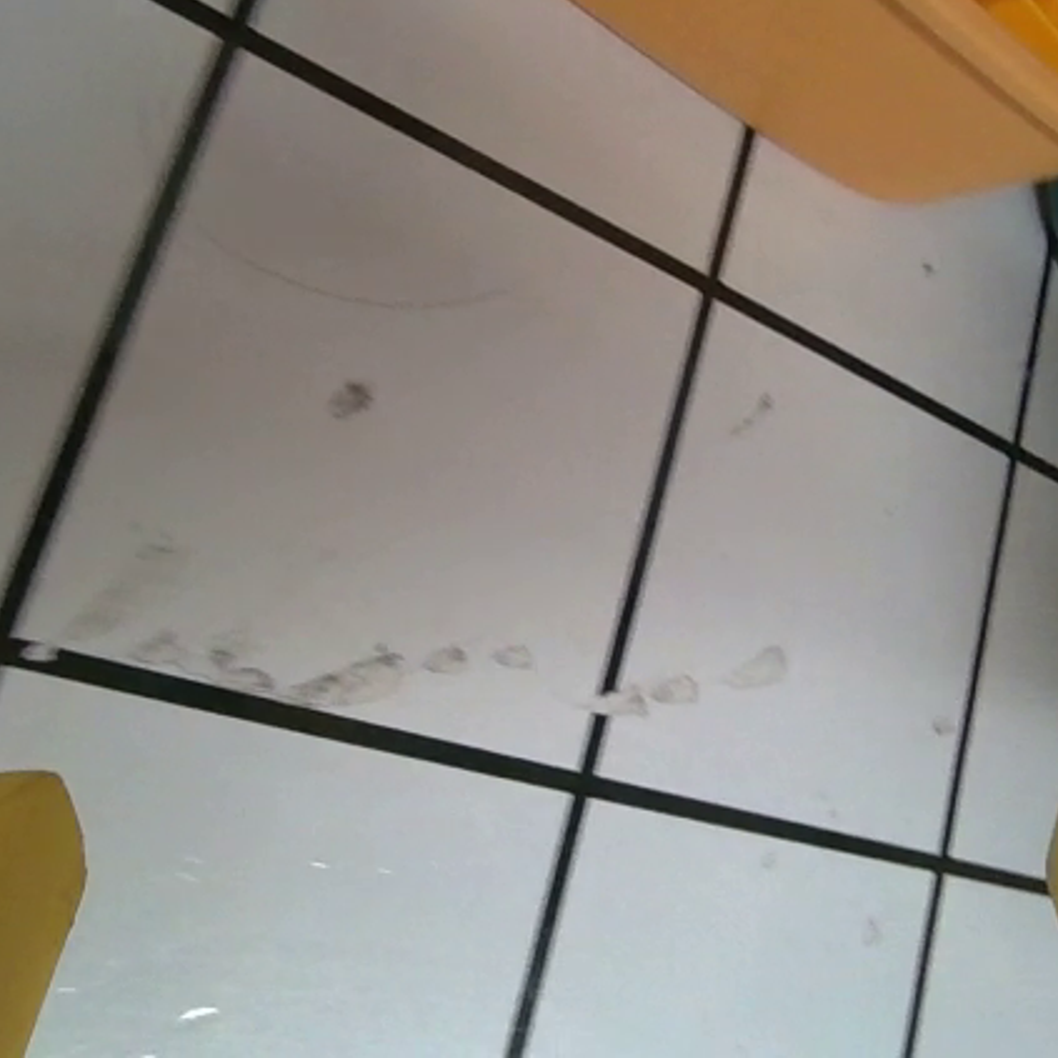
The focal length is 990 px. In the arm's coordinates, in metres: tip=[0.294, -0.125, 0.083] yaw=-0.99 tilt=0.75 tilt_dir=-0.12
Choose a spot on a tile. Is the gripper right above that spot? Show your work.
Tile: pixel (358, 669)
Going straight down, the gripper lands at: (319, 714)
Gap right in the picture ≈ 0.006 m
Gap up in the picture ≈ 0.007 m
Picture right, in the arm's axes = (cos(yaw), sin(yaw)) = (cos(-0.99), sin(-0.99)) = (0.549, -0.836)
Picture up, in the arm's axes = (-sin(yaw), cos(yaw)) = (0.836, 0.549)
Move = gap right × picture right + gap up × picture up = 0.006 × (0.549, -0.836) + 0.007 × (0.836, 0.549) = (0.009, -0.001) m
New position = tip + move = (0.294, -0.125) + (0.009, -0.001) = (0.303, -0.126) m
Distance to move = √(0.009² + (-0.001)²) = 0.009 m
Lined up (within 0.02 m)? 0.009 < 0.02, so yes
